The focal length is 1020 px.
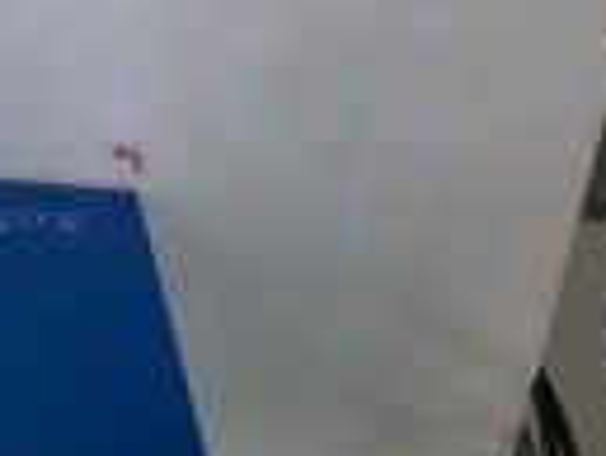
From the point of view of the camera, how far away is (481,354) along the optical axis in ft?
1.188

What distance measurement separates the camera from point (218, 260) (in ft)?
1.061

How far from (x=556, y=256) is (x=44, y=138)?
0.553 ft

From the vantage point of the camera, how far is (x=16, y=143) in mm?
291

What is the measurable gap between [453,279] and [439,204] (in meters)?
0.027

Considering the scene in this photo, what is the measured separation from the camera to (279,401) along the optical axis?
0.349 metres

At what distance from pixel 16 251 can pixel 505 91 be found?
0.158m

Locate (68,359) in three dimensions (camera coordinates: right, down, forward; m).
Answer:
(-0.049, 0.028, 0.211)

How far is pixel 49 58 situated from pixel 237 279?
0.093 metres

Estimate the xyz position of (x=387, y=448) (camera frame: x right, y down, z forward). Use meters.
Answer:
(0.026, 0.074, 0.368)

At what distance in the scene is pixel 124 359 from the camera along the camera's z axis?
0.216 meters

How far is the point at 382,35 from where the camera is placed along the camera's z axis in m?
0.309

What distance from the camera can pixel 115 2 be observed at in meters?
0.283

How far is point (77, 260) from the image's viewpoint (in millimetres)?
253

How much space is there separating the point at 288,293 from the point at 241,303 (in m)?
0.015

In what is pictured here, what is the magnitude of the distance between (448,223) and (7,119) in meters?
0.142

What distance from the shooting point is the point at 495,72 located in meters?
0.323

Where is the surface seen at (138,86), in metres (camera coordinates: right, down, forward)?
(-0.048, -0.041, 0.294)
